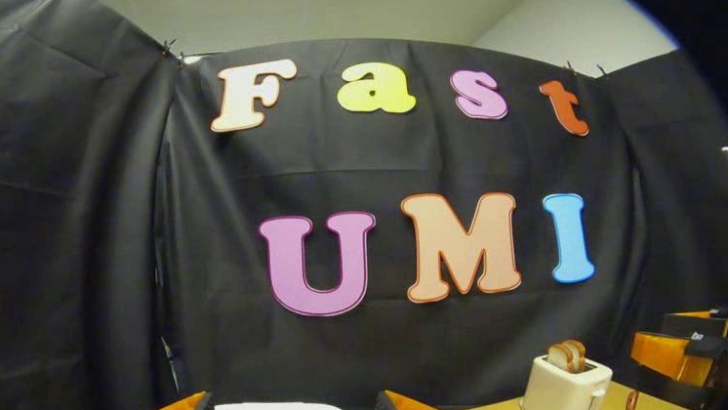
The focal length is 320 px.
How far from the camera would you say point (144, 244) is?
60.3 centimetres

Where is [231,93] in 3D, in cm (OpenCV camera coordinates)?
(-35.5, -38.4, 79.8)

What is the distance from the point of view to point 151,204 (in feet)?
2.122

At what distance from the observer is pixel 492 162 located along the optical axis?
0.743 metres

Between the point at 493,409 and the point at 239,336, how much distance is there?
669mm

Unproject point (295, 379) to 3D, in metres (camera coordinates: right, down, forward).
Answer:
(-0.139, 0.441, 0.586)

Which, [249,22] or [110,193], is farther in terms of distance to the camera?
[249,22]

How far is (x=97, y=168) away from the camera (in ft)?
1.673

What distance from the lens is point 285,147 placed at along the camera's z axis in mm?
741

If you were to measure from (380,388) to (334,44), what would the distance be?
1.057 metres

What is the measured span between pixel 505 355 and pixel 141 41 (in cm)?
145.6

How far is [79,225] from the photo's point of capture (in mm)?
437

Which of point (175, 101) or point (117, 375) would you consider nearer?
point (117, 375)

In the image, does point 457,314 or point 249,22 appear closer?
point 457,314

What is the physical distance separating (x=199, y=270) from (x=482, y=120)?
0.836 meters

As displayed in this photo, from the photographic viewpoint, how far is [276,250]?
672 mm

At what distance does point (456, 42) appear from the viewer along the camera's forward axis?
870mm
